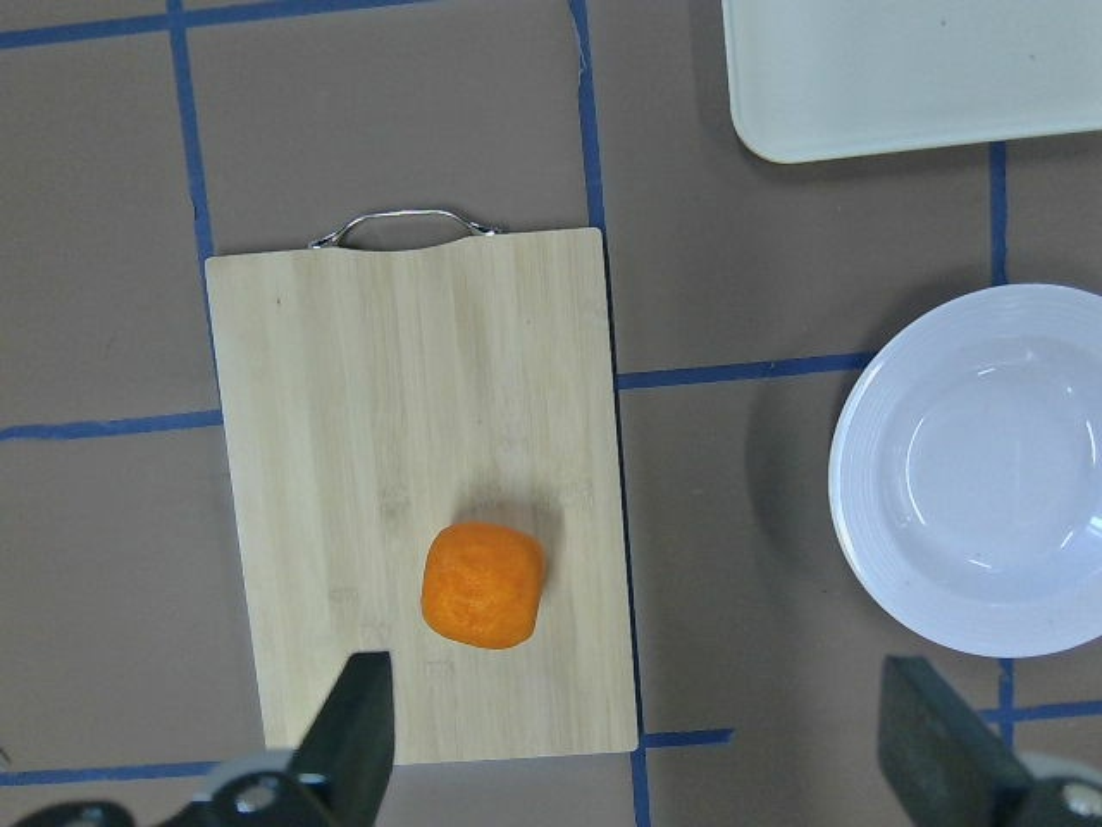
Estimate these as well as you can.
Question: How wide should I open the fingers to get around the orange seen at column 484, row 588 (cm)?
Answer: Around 6.5 cm

